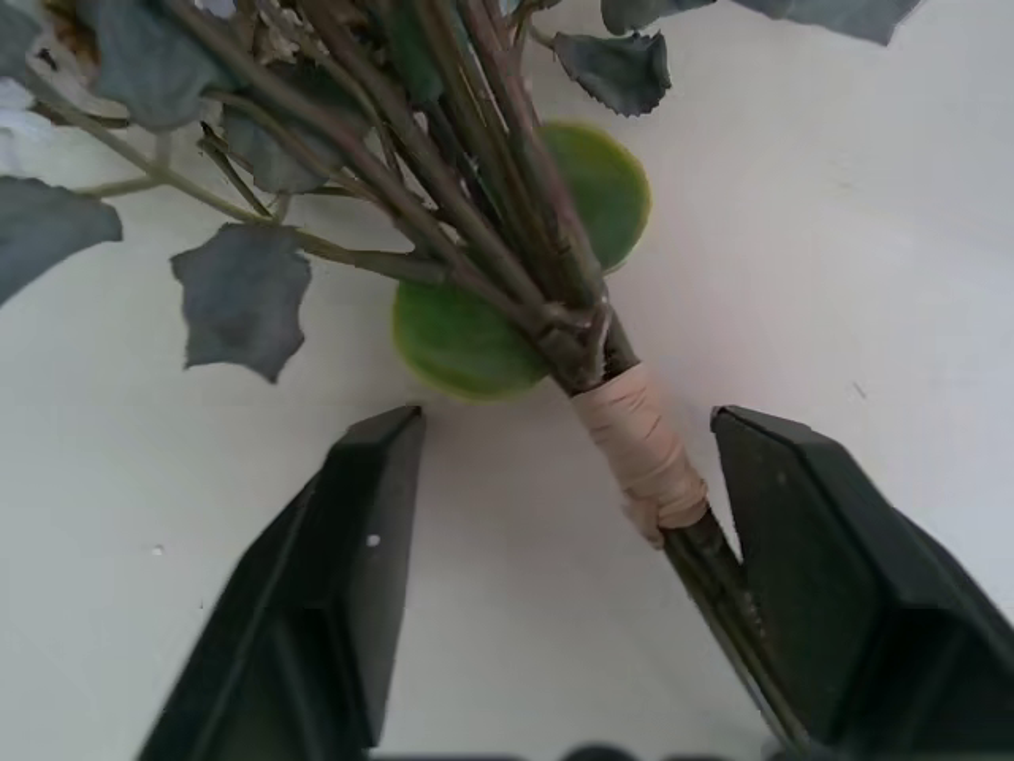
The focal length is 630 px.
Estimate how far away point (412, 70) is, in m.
0.082
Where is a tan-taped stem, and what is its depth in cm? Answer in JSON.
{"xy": [632, 443], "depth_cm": 9.4}
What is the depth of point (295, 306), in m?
0.093
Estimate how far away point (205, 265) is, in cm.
9.1
